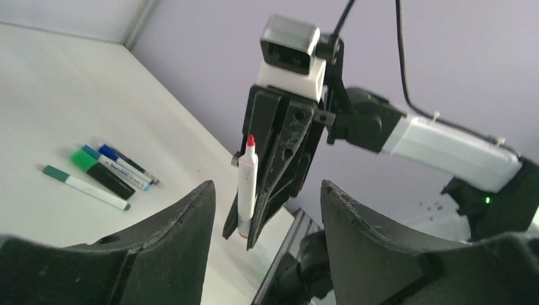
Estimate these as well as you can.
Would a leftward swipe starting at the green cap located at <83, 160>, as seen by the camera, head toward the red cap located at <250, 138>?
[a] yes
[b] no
[b] no
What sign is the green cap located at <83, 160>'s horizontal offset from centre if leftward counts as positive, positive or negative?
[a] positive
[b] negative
[a] positive
